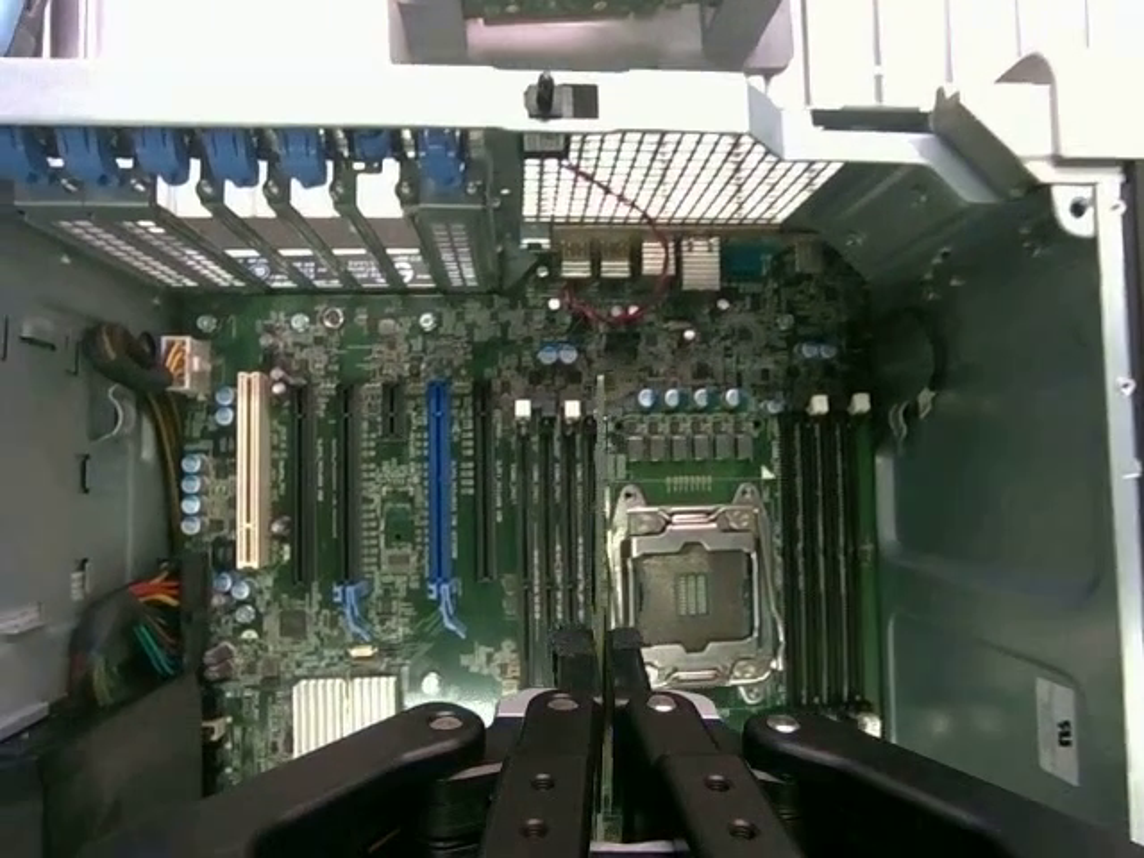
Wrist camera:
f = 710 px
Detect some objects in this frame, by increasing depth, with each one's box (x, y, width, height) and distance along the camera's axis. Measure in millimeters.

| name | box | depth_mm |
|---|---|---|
| colored cable bundle | [129, 570, 52, 106] | 279 |
| white PCI slot | [236, 372, 36, 196] | 308 |
| blue PCIe slot | [425, 381, 42, 257] | 311 |
| black PCIe slot | [288, 386, 30, 200] | 315 |
| black PCIe slot | [336, 384, 25, 197] | 318 |
| black RAM slot | [381, 383, 27, 57] | 321 |
| black RAM slot | [515, 424, 30, 262] | 323 |
| black RAM slot | [472, 381, 25, 200] | 326 |
| green motherboard | [184, 241, 690, 545] | 326 |
| black PCIe slot | [536, 416, 22, 215] | 327 |
| red wire | [561, 161, 109, 164] | 327 |
| black RAM slot | [559, 424, 27, 198] | 328 |
| black PCIe slot | [579, 416, 20, 190] | 328 |
| silver CPU socket | [608, 483, 175, 209] | 329 |
| black PCIe slot | [799, 420, 30, 284] | 333 |
| black RAM slot | [817, 416, 32, 288] | 335 |
| black PCIe slot | [779, 416, 31, 290] | 336 |

